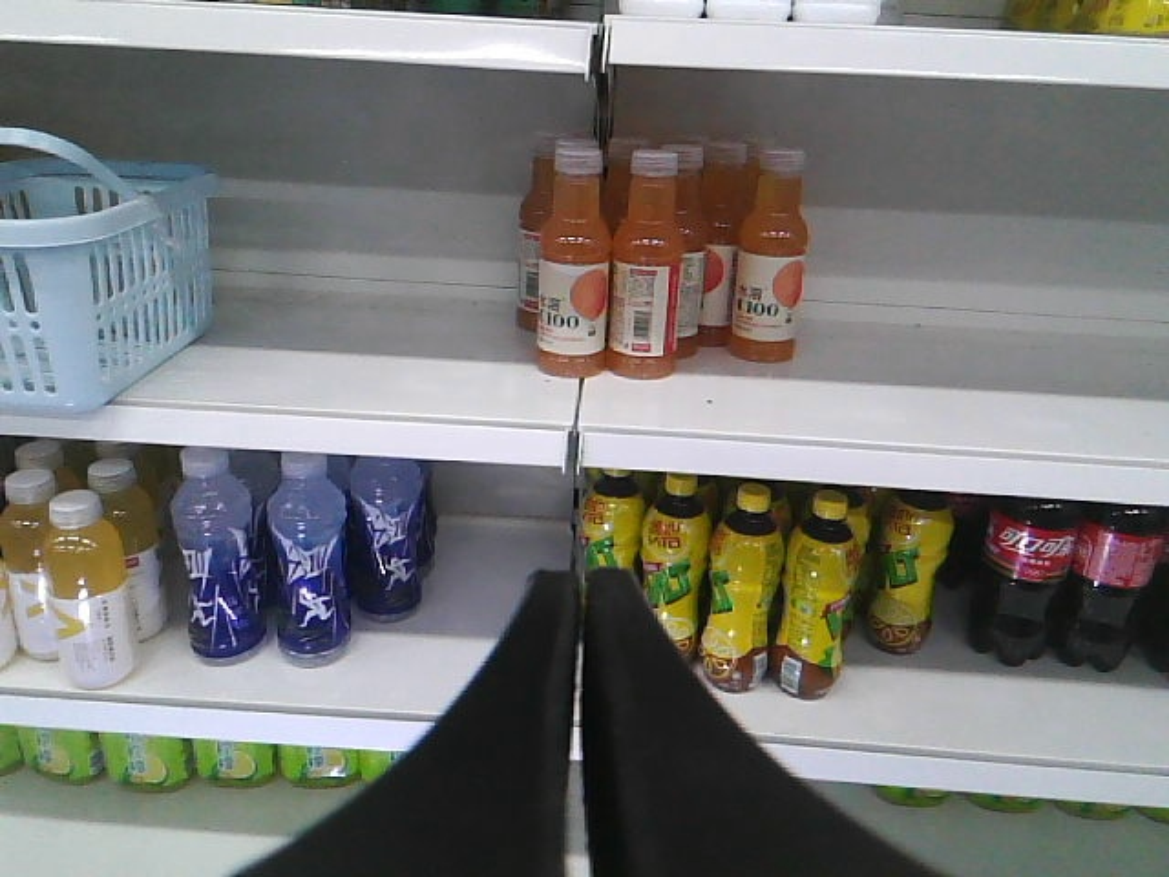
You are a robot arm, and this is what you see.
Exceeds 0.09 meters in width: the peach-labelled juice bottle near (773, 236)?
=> no
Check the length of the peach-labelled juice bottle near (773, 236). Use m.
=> 0.195 meters
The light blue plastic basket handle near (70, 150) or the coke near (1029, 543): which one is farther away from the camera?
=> the coke
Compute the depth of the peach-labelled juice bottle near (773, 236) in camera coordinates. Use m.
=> 0.838 meters
